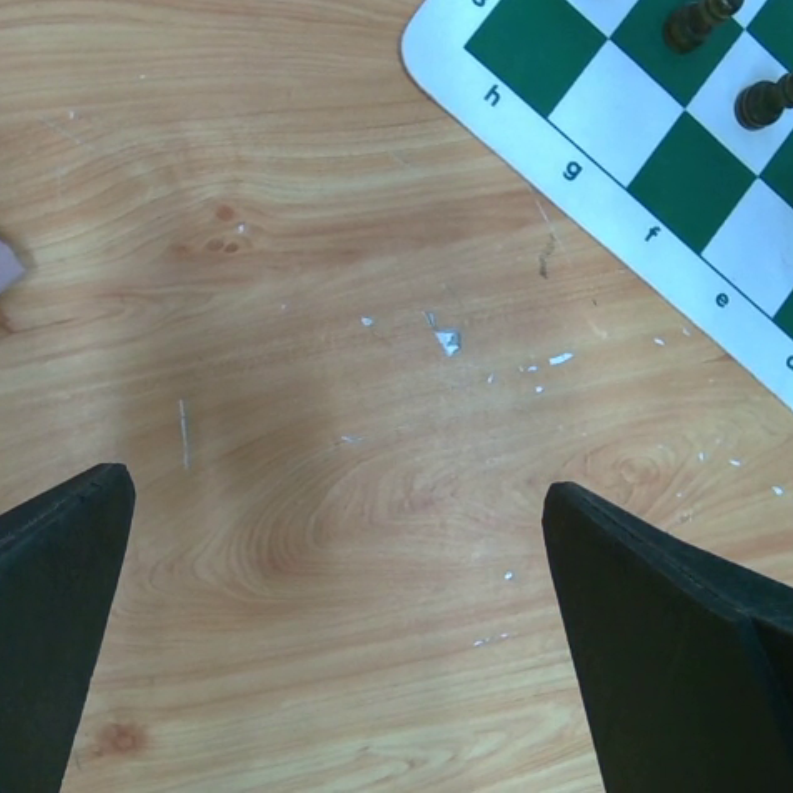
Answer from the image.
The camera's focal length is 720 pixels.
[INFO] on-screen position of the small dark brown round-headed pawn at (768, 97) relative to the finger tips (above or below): above
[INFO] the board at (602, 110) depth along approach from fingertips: 16 centimeters
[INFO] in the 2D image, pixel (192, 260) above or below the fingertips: above
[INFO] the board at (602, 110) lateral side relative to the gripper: right
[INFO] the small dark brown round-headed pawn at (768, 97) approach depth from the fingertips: 16 centimeters
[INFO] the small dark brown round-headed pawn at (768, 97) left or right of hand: right
